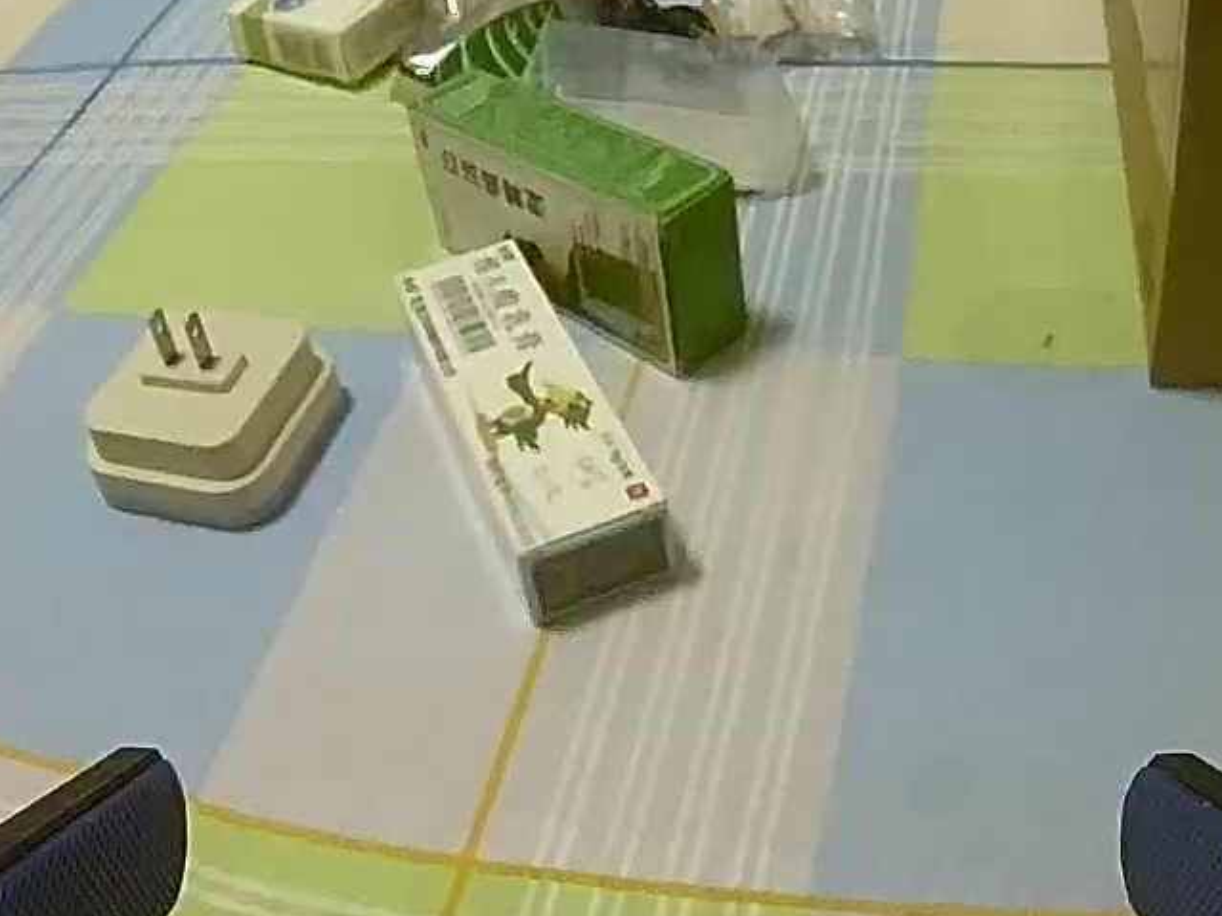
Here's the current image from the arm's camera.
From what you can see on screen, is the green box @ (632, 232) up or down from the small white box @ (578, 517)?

up

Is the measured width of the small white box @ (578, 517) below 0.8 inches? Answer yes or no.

no

